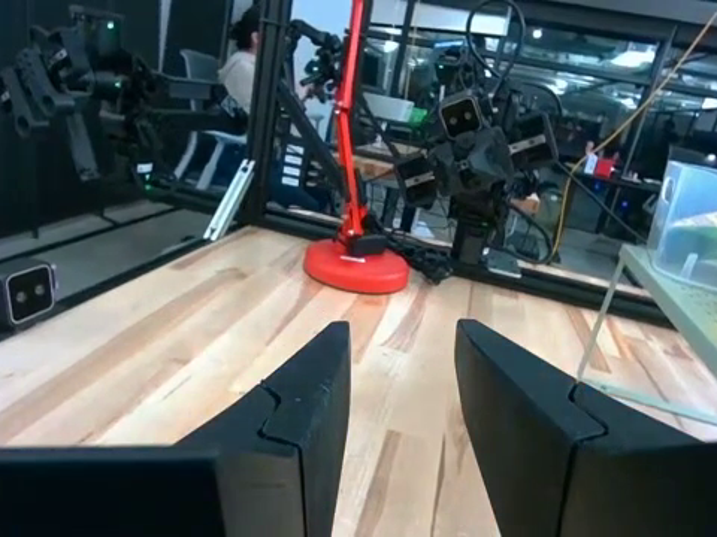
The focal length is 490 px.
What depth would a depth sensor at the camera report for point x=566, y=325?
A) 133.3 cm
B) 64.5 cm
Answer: B)
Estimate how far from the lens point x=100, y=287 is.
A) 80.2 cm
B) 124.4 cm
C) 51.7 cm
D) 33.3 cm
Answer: C)
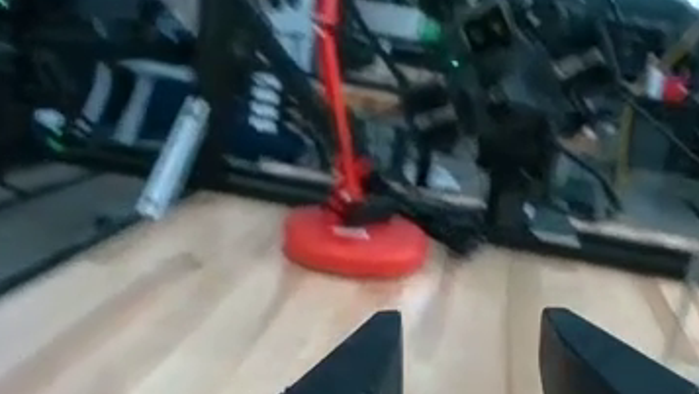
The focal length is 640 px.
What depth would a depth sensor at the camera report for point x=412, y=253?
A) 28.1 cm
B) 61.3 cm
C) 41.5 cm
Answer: B)
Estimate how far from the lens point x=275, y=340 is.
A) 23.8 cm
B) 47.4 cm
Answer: B)
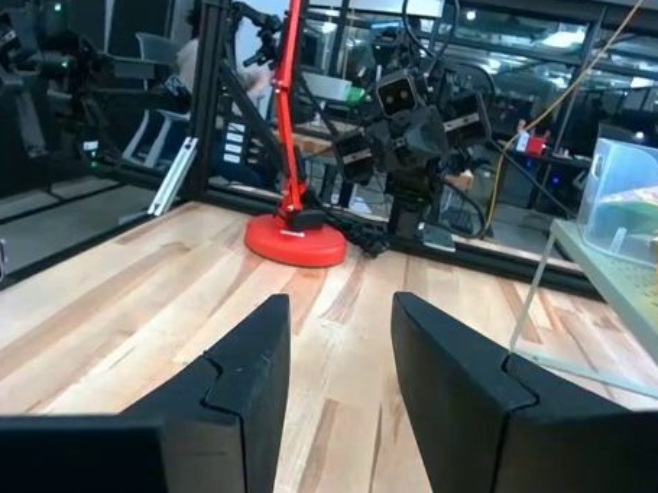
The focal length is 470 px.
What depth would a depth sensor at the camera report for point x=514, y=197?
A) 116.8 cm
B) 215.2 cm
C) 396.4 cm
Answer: C)
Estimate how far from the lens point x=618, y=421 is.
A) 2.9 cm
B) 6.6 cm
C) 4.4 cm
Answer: C)
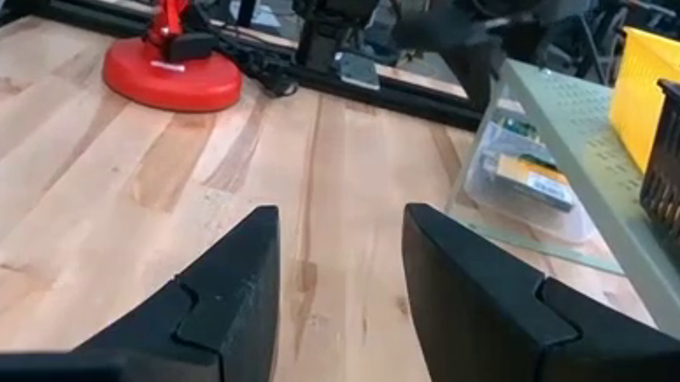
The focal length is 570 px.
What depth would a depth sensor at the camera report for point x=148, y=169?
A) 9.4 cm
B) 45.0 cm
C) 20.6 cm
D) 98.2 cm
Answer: B)
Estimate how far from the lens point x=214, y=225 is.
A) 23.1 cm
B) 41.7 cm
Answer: B)
